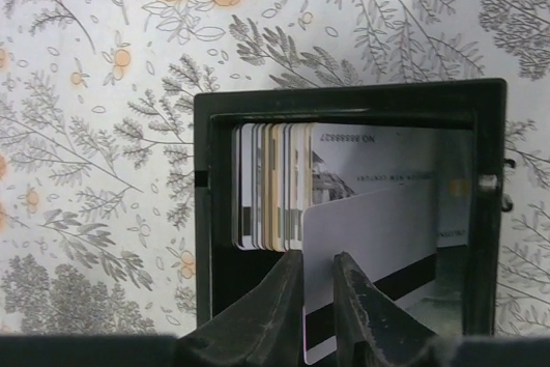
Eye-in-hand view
> If the black two-compartment plastic box seen at column 460, row 104 were pushed sideways toward the image's nearest edge, would it go right or left?
right
> If a marble started at the card seen at column 378, row 225 and rolled straight toward the right edge of the photo, would it cross the photo's centre line?
no
